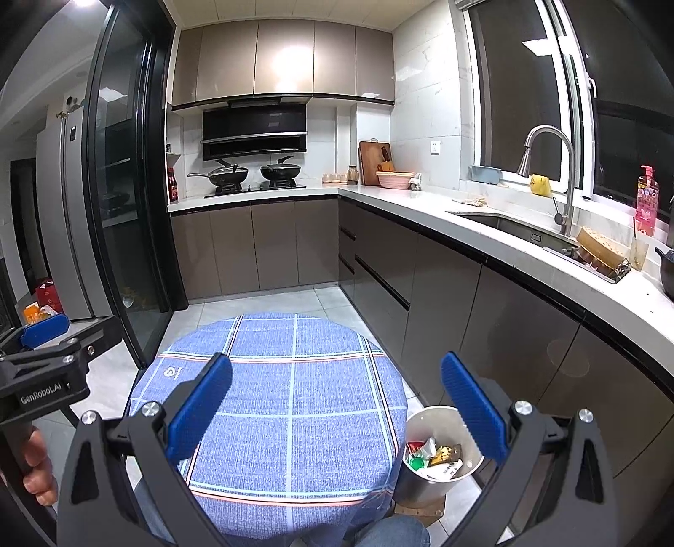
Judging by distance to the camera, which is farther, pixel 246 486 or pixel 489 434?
pixel 246 486

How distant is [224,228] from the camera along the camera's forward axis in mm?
1668

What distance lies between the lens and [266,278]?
190.9cm

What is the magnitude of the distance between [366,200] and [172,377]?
46.68 inches

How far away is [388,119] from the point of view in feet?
6.326

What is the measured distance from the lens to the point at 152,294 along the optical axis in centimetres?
142.0

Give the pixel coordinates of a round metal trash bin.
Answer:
[435, 479]

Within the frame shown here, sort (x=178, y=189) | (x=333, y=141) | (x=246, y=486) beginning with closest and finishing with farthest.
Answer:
(x=246, y=486)
(x=178, y=189)
(x=333, y=141)

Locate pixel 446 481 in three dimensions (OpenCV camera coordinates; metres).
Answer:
(0.198, 0.371, 0.333)

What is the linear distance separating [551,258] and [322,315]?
1445 millimetres

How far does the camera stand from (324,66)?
4.980 feet

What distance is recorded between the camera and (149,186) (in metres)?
1.307

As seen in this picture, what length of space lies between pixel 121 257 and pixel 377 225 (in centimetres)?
137.7

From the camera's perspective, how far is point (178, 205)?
1490 millimetres

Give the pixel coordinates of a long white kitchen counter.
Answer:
(484,235)

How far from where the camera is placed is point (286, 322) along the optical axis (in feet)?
2.168

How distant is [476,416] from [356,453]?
1.083 feet

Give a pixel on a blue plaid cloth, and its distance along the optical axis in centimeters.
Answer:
[294, 399], 42.8 centimeters

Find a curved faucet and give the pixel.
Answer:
(569,168)

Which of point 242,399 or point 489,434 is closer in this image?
point 489,434

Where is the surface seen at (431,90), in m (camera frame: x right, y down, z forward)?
(0.633, -1.278, 1.327)
